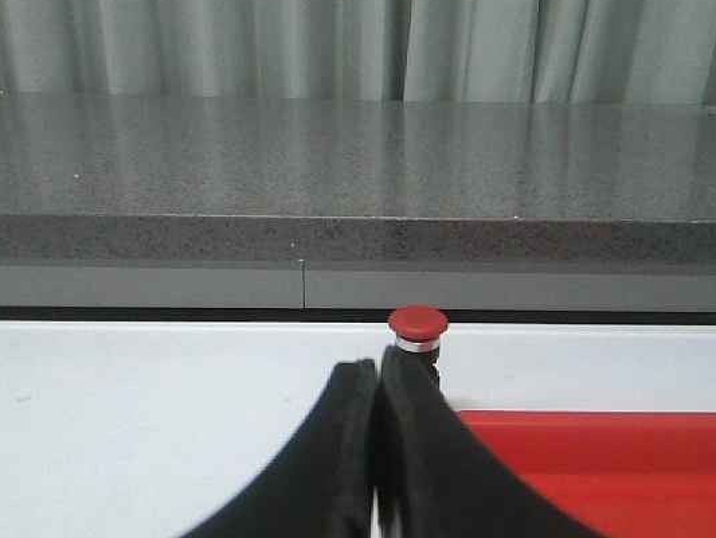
**Please identify which of point [45, 354] and point [259, 176] is nearest the camera. Reply in plain English.**
Should be point [45, 354].

**What's the as-the-crow-flies distance from point [331, 343] to point [593, 53]? (Unit: centimeters) Reply in plain English.**
77.9 centimetres

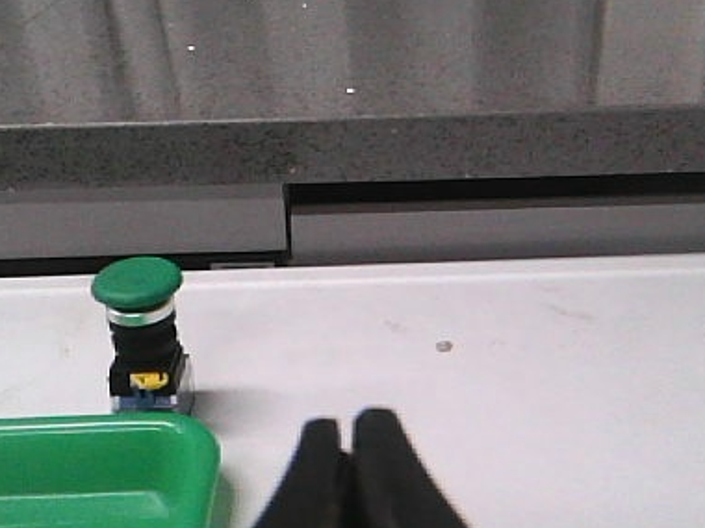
**Please identify which of point [449, 334] and point [427, 458] is nearest the camera. Reply in plain English.**
Should be point [427, 458].

**What's the as-the-crow-flies distance from point [89, 93] to point [449, 334]? (Unit: centimeters) Reply in plain English.**
26.9 centimetres

